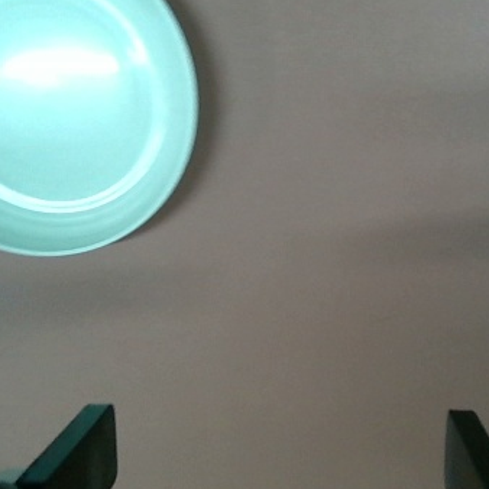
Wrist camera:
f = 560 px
Which way should I jog the tool to line it up with the plate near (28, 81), left or right?
left
The plate — depth (cm)? Digits only.
35.0
